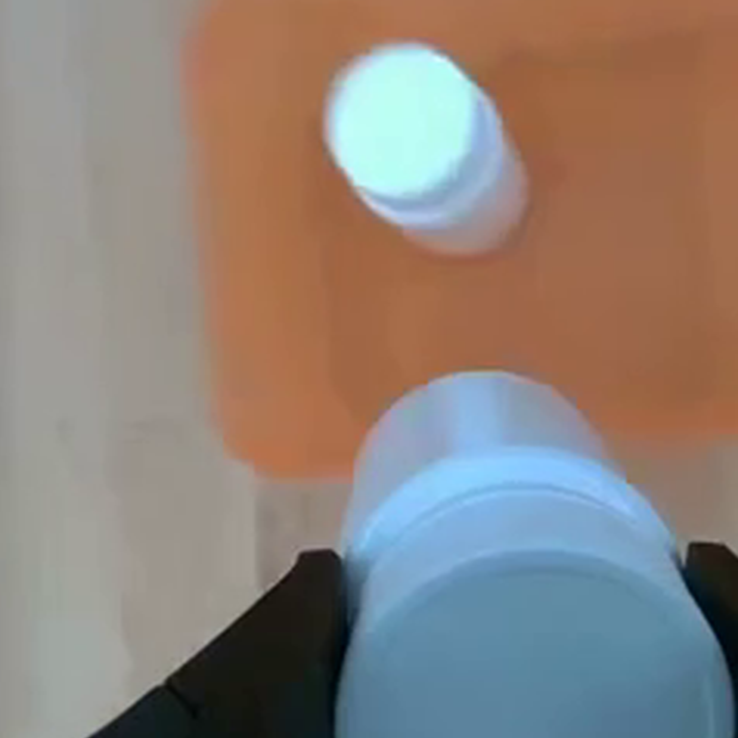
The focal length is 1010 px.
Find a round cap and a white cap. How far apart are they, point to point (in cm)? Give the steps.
Round cap: at (537, 696), depth ≈ 7.6 cm
White cap: at (426, 162), depth ≈ 22.8 cm
Offset across the image ≈ 7.8 cm
Depth offset = 22.8 - 7.6 = 15.2 cm
Distance = sqrt(offset across the image^2 + depth offset^2) = sqrt(7.8^2 + 15.2^2) = 17.1 cm
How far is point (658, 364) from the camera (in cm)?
27.3
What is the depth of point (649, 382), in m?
0.274
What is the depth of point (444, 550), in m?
0.078
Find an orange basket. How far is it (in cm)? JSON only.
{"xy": [724, 29], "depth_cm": 26.8}
